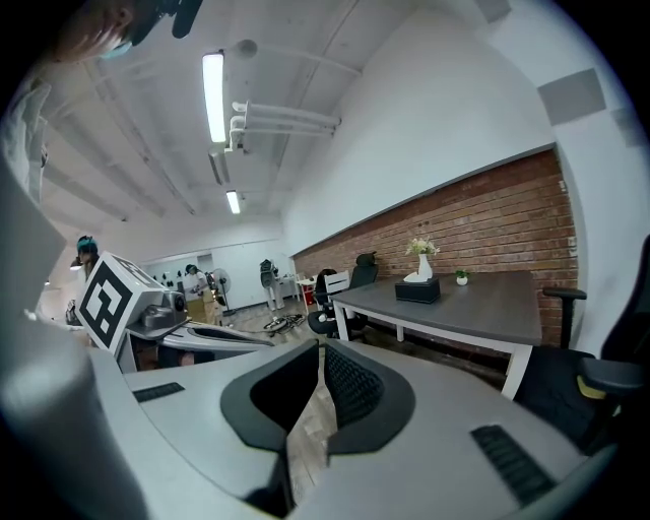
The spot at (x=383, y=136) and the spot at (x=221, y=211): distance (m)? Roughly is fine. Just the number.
4.9
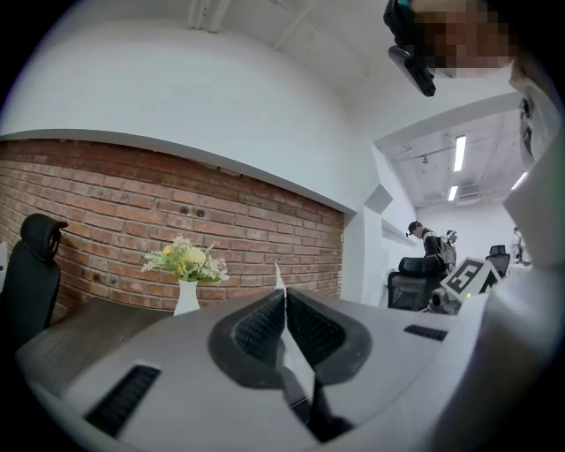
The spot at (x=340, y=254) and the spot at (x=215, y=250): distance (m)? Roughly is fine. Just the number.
0.9
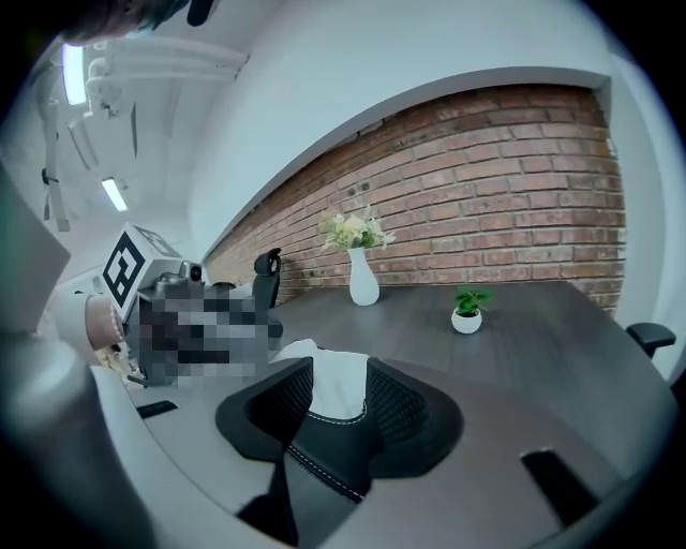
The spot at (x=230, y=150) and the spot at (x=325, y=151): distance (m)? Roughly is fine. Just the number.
1.0
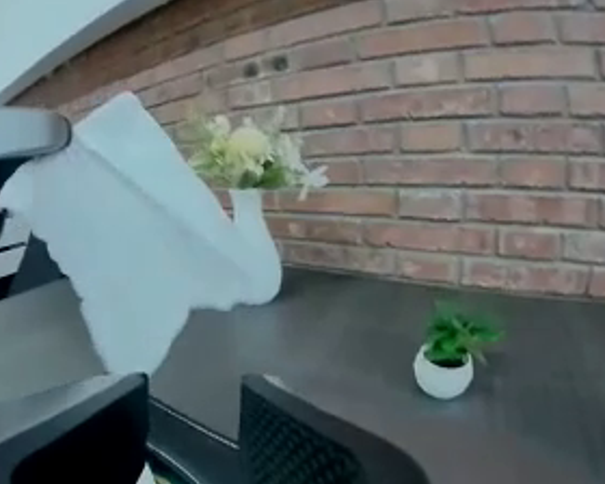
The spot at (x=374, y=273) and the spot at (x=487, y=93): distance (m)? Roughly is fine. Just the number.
0.4
